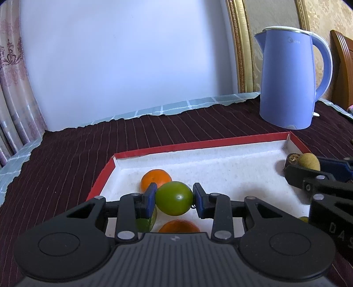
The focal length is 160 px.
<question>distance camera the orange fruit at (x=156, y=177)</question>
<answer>about 21.0 centimeters</answer>
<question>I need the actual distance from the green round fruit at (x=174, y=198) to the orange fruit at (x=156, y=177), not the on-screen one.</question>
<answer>about 8.6 centimeters</answer>
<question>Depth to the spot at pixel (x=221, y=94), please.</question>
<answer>about 77.2 centimeters</answer>
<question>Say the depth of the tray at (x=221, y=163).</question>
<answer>about 25.8 centimeters</answer>
